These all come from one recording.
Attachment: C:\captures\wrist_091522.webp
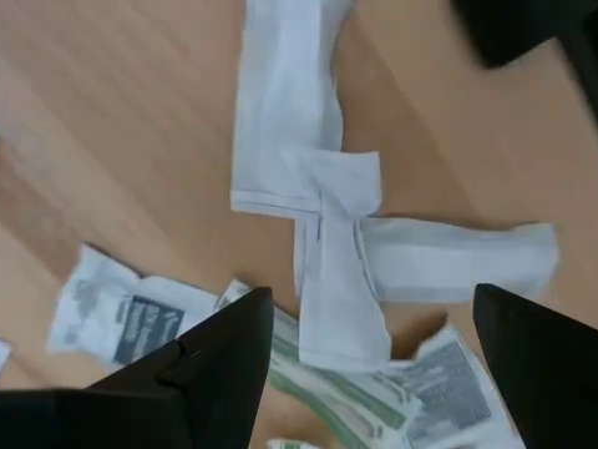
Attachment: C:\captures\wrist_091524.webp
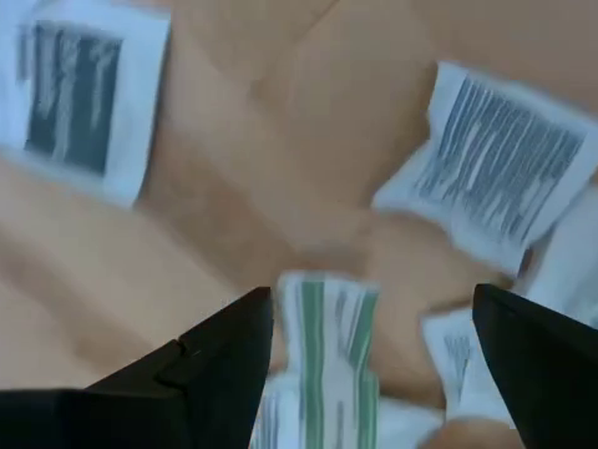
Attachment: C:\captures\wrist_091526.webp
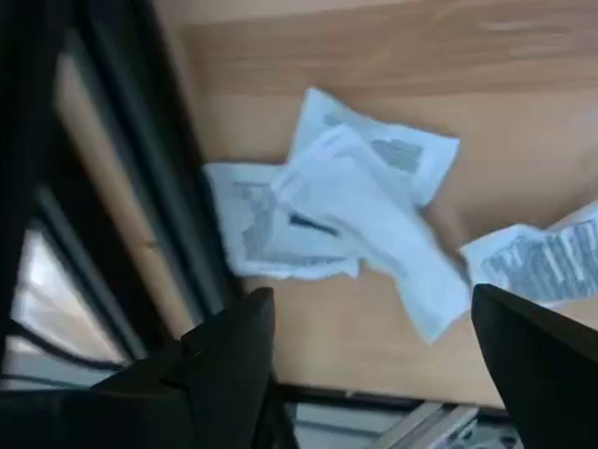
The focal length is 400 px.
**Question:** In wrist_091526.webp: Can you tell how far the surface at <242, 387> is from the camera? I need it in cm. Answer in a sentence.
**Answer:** Its depth is about 8.1 cm.

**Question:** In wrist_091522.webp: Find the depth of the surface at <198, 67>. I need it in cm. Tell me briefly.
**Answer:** Roughly 12.2 cm.

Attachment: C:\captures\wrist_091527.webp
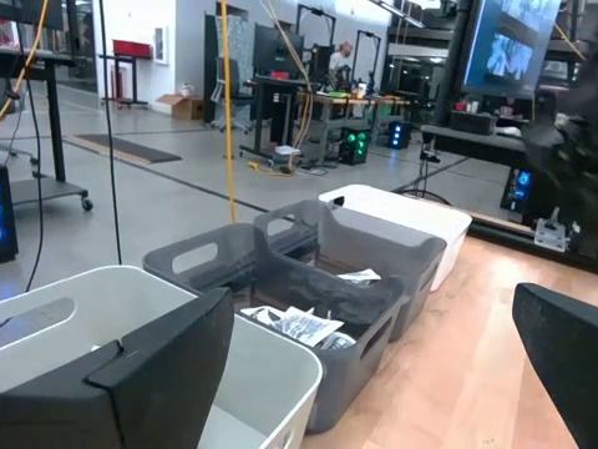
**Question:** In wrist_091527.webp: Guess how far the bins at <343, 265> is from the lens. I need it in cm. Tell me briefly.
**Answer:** Roughly 53.5 cm from the viewpoint.

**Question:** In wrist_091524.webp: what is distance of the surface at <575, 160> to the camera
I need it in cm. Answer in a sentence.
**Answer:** The depth is 10.6 cm.

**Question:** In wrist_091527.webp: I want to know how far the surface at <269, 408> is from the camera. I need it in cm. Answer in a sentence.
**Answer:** The surface at <269, 408> sits about 26.3 cm away.

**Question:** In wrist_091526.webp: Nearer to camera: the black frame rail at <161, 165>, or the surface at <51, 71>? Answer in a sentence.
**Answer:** That's the surface at <51, 71>.

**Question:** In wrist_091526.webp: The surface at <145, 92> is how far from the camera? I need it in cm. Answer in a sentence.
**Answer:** Its depth is about 12.0 cm.

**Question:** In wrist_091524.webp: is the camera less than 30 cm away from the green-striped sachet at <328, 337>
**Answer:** Yes.

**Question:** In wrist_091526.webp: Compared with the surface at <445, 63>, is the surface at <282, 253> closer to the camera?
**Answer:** No.

